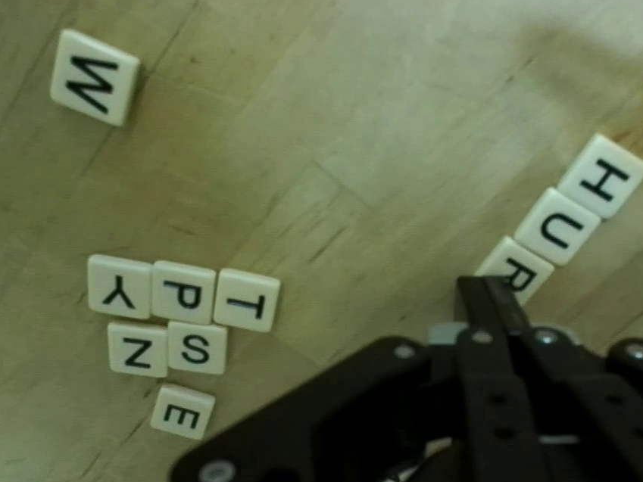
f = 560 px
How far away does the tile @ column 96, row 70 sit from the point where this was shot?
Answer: About 0.141 meters
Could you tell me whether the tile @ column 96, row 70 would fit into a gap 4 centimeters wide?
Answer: Yes
